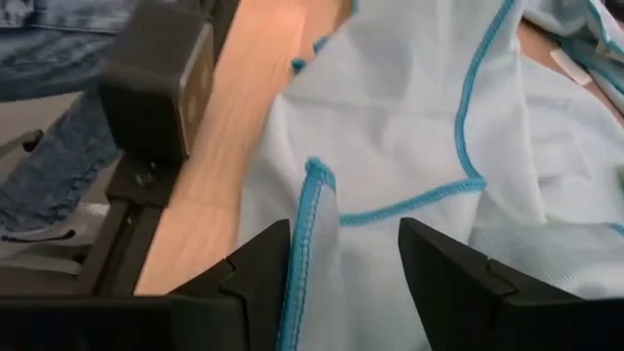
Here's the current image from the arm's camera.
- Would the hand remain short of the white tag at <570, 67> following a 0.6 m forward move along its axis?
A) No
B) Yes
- A
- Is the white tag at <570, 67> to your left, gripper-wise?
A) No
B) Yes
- A
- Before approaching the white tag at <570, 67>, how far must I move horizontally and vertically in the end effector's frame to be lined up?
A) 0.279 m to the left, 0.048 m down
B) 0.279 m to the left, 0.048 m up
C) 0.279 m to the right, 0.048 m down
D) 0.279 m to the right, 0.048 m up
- D
